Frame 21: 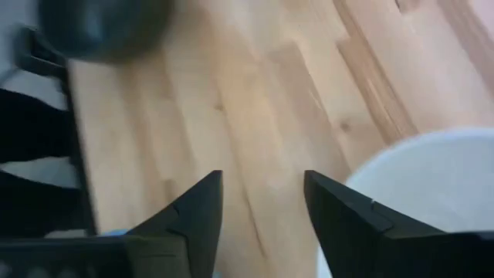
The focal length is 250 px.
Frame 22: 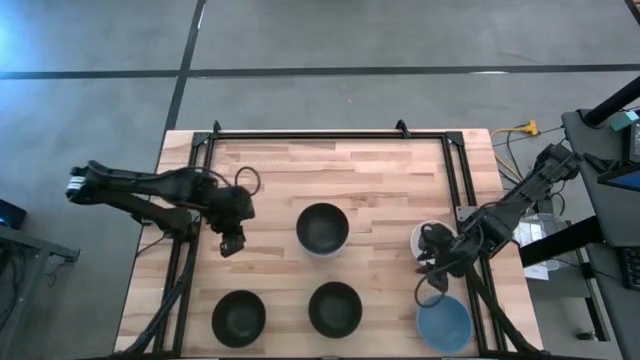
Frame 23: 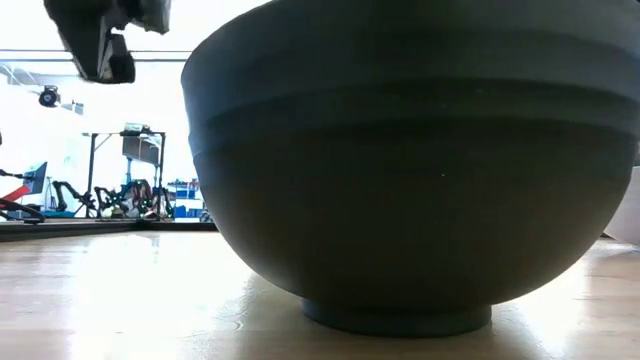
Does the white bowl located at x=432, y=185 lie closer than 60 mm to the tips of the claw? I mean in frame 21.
No
